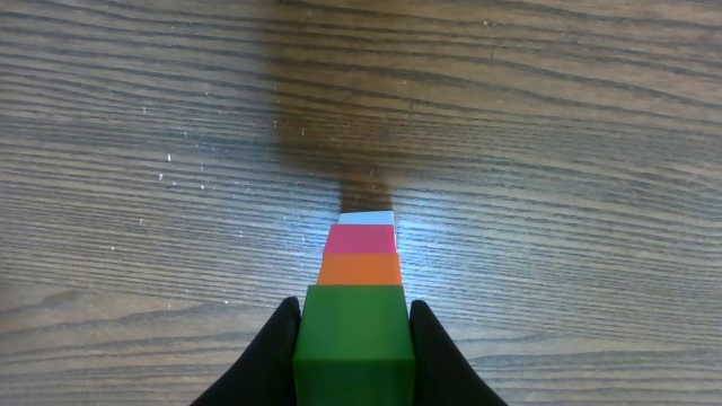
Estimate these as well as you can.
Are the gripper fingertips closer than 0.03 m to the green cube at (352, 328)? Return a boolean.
true
